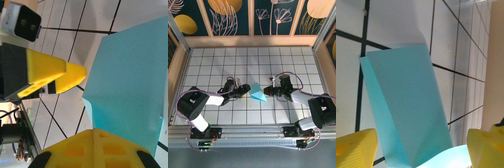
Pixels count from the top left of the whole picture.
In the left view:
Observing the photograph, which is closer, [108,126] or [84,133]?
[84,133]

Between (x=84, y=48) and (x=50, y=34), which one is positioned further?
(x=50, y=34)

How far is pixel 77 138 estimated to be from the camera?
0.076 meters

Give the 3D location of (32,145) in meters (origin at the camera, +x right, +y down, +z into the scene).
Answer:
(-0.147, 0.178, 0.399)

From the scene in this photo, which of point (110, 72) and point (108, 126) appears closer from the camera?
point (108, 126)

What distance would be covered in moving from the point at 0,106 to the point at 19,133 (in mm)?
347

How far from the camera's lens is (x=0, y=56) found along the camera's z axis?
0.153 meters

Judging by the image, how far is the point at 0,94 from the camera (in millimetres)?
161

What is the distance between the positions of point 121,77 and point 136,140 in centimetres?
7.1

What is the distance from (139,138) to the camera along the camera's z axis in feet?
0.422

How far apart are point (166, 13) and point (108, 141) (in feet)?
0.473

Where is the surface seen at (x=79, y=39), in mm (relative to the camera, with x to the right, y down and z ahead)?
(-8, -87, 272)

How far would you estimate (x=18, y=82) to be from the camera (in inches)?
5.43

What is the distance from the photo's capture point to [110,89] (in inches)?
6.67

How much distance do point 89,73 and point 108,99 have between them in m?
0.079

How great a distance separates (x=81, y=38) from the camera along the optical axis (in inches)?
10.58

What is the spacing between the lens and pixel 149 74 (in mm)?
142
